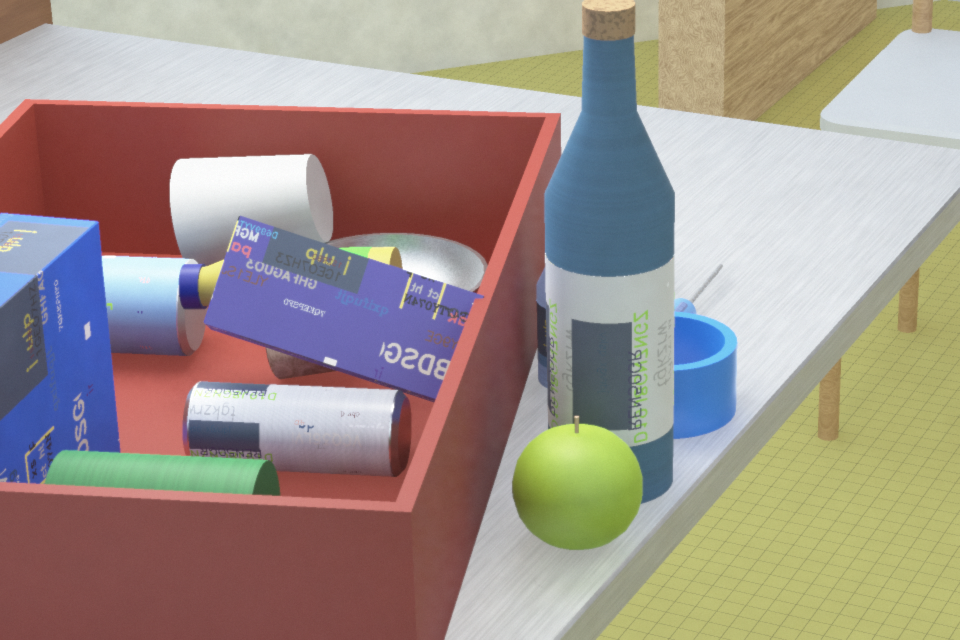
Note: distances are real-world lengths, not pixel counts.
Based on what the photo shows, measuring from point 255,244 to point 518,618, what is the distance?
0.277m

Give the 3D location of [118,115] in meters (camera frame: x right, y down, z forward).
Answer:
(-0.266, -0.150, 1.804)

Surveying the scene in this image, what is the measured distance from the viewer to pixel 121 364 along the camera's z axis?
5.468 ft

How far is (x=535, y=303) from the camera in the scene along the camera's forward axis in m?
1.662

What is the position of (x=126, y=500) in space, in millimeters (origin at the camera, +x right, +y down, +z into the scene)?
(-179, 91, 1242)

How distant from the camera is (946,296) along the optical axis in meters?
3.742

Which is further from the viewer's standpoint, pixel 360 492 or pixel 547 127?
pixel 547 127

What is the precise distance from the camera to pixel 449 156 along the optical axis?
1776 millimetres

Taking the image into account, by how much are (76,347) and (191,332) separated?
0.217m

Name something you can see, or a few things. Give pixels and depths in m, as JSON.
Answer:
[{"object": "box", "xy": [338, 309], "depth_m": 1.454}, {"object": "can", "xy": [300, 427], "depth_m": 1.483}]

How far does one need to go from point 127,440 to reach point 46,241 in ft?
0.591

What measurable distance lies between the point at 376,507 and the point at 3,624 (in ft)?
0.712

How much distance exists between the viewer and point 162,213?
1831 millimetres

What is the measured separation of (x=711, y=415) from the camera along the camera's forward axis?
1552mm

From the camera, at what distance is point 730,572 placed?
9.833ft

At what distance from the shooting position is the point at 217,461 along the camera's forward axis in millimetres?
1318

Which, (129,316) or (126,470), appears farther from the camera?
(129,316)

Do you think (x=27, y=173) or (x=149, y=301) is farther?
(x=27, y=173)
